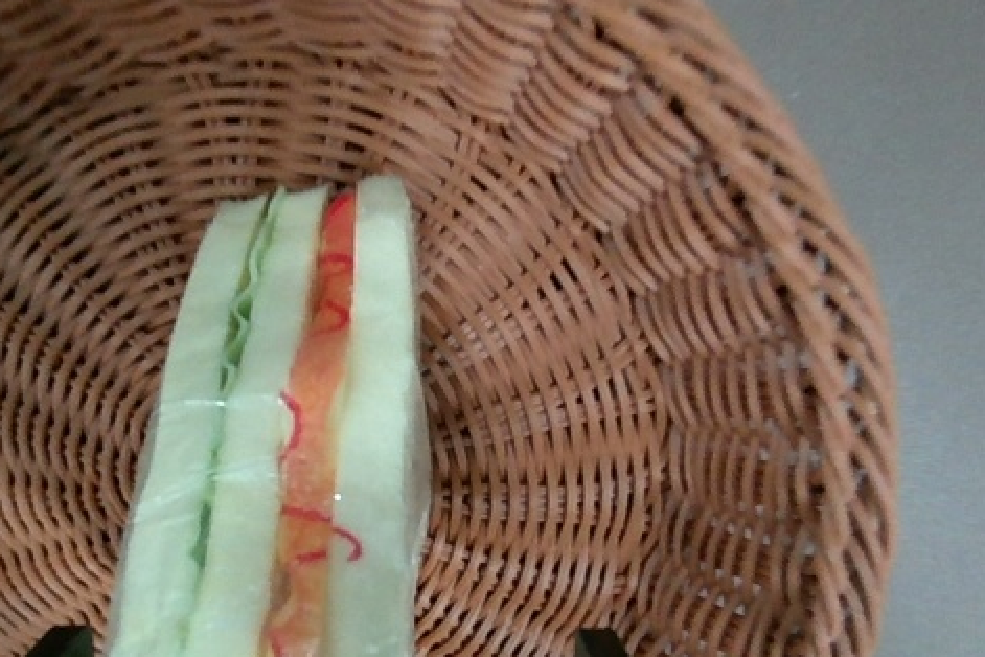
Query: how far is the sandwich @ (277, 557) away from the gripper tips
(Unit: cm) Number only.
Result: 3.5
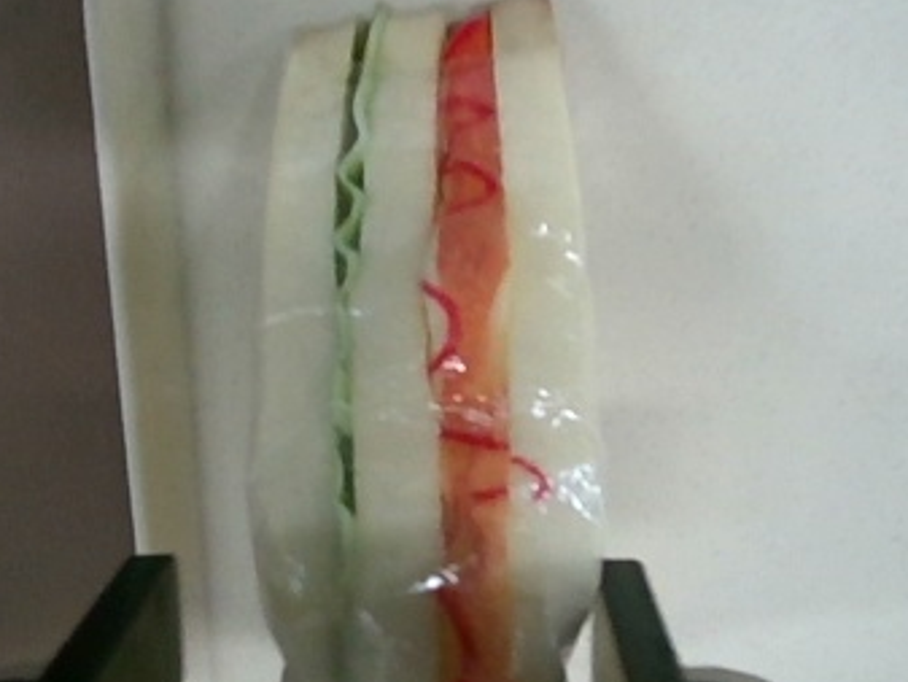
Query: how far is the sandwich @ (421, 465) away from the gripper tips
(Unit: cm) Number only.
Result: 3.5
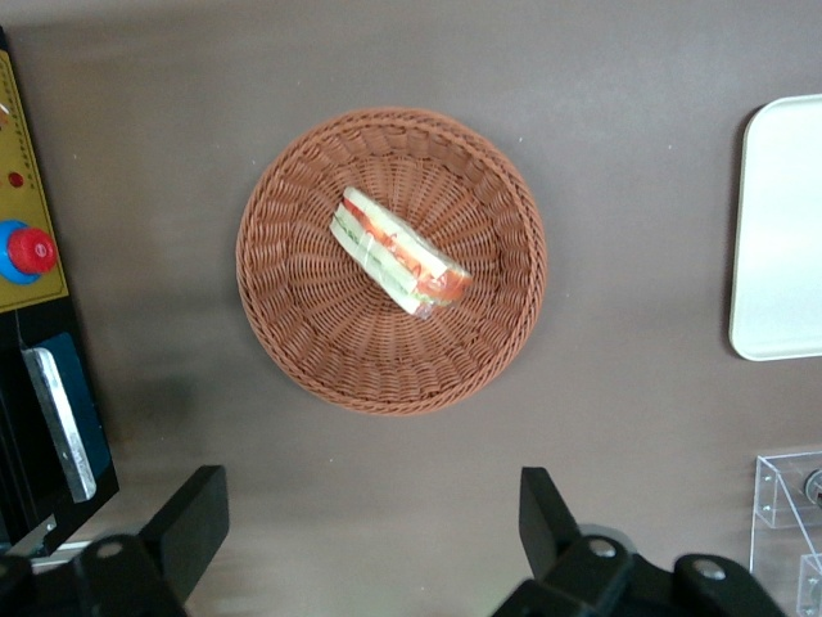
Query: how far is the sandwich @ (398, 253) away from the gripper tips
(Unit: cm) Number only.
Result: 27.7
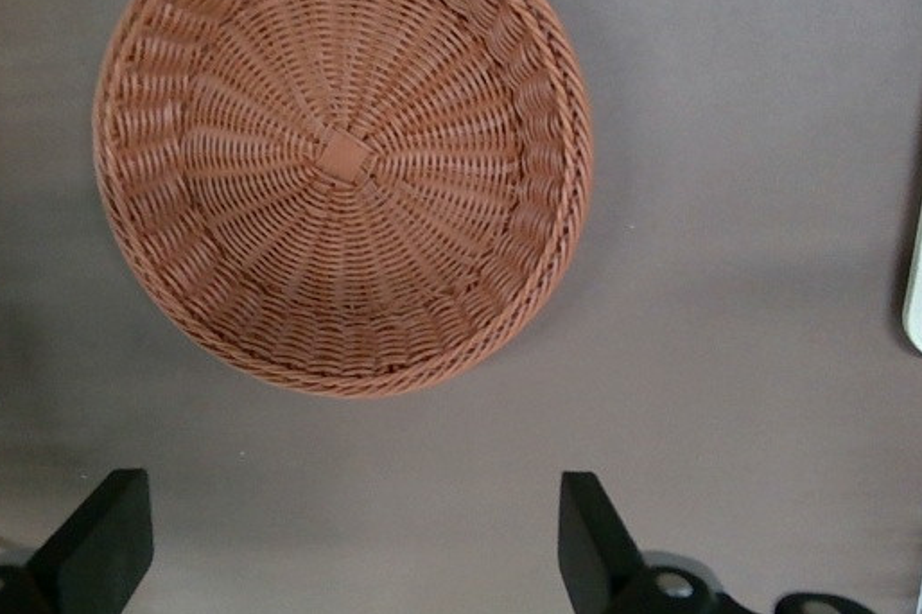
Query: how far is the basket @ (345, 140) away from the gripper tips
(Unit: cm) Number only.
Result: 30.5
